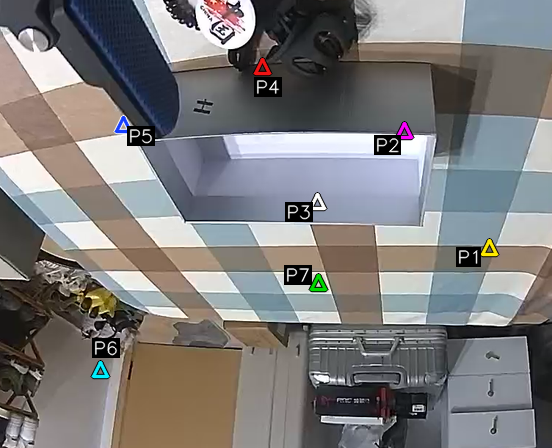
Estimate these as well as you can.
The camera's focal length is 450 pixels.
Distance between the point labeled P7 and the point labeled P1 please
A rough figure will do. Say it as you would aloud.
twenty-two centimetres
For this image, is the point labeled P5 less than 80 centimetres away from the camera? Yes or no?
yes
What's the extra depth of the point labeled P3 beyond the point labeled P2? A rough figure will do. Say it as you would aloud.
ten centimetres
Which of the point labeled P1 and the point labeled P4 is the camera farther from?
the point labeled P1
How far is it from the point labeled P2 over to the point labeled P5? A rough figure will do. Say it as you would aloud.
twenty-three centimetres
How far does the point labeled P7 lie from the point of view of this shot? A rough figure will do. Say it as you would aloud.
fifty-seven centimetres
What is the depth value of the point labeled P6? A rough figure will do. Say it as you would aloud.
two hundred thirty-seven centimetres
